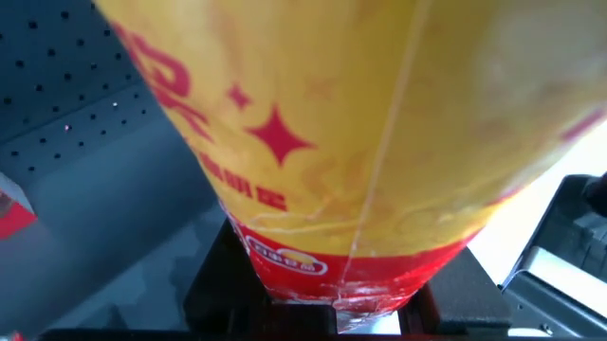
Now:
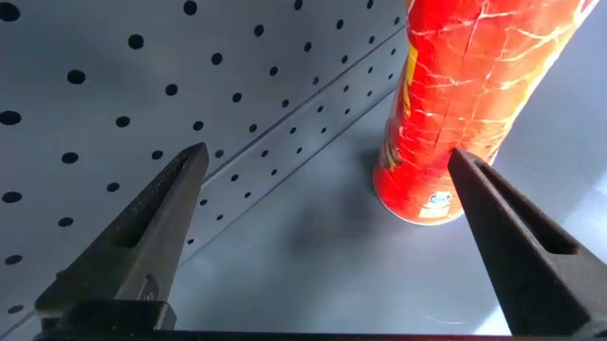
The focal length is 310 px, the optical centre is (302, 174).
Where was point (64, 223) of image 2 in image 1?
[66, 77]
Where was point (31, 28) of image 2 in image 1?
out of view
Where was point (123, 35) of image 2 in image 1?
out of view
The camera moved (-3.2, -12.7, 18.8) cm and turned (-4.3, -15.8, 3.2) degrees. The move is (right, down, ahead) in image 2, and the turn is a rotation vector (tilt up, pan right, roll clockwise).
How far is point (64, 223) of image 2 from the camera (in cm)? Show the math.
Match in image 1: (66, 77)
Lens distortion: small
Corrected for the turn = (66, 77) rotated by (4.3, 15.8, -3.2) degrees = (172, 77)
Shift in y = 77 - 223 = -146 px
Pixels from centre = 77 - 174 = -97 px
Depth = (focal length * move down - pixels from centre * move ahead) / shift = (310 * (-12.7) - (-97) * 18.8) / (-146) = (-3937 - (-1823.6)) / (-146) = -2113.4 / (-146) = 14.5 cm
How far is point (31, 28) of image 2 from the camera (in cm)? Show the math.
Match in image 1: out of view, so can't triangulate
Depth by eye ~ 9.4 cm
